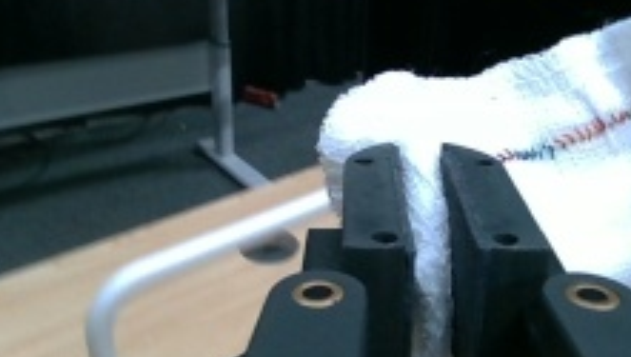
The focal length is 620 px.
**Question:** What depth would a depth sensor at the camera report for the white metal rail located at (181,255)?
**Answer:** 50.5 cm

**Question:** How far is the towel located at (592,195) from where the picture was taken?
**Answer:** 12.7 cm

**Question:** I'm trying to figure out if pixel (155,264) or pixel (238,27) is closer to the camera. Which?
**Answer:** pixel (155,264)

